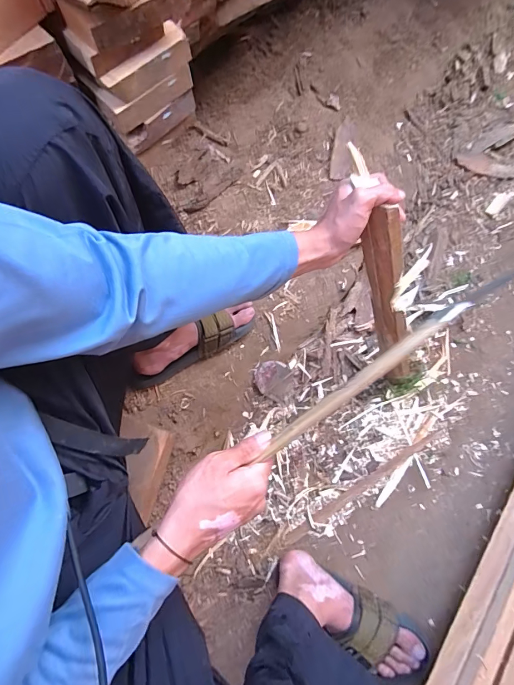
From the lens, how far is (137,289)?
1.022 feet

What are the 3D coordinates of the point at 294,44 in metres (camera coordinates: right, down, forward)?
(0.090, -0.714, 0.884)

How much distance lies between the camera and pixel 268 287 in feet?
1.359

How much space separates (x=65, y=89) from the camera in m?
0.294

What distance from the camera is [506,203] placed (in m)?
0.914

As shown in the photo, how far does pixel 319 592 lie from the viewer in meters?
0.583

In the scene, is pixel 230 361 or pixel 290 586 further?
pixel 230 361

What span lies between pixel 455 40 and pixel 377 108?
322 mm

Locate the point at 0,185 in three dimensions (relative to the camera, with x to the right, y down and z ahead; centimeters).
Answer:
(-18.7, -11.5, 27.0)

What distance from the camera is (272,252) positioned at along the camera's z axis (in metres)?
0.398

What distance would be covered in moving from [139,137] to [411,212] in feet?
2.145

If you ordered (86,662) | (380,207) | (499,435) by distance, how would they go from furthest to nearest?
(499,435)
(380,207)
(86,662)

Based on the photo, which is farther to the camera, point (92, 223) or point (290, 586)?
point (290, 586)

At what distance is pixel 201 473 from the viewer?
352 millimetres

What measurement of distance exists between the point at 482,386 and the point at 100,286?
749 mm

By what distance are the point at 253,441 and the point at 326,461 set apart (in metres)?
0.421

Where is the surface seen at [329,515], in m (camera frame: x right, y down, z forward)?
(0.141, 0.336, 0.724)

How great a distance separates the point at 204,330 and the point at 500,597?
23.08 inches

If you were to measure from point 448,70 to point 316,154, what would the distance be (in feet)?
1.597

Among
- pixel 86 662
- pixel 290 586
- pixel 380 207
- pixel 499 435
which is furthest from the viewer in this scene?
pixel 499 435

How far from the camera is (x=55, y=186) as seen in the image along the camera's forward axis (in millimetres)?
286

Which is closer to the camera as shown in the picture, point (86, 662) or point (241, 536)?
point (86, 662)

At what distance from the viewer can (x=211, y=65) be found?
0.841 m
